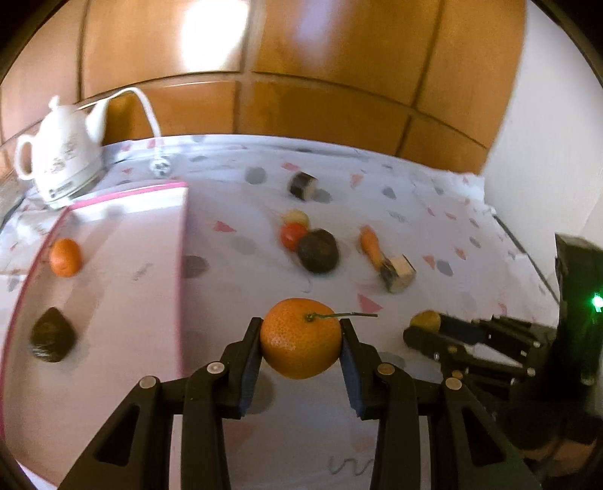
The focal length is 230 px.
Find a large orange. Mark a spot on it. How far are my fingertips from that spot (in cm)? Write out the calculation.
Where the fingertips would meet: at (298, 322), depth ≈ 13.1 cm
Large orange: at (300, 348), depth ≈ 9.2 cm
Ahead = object depth − fingertip depth = 9.2 − 13.1 = -3.9 cm
Right of the fingertips ≈ 0.1 cm
Down from the fingertips ≈ 0.1 cm
Total distance = √(ahead² + right² + down²) = √((-3.9)² + 0.1² + 0.1²) = 3.9 cm
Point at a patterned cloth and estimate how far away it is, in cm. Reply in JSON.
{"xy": [300, 436], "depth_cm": 11.6}
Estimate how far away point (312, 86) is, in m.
0.36
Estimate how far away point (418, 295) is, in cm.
22.3
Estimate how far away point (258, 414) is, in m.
0.12
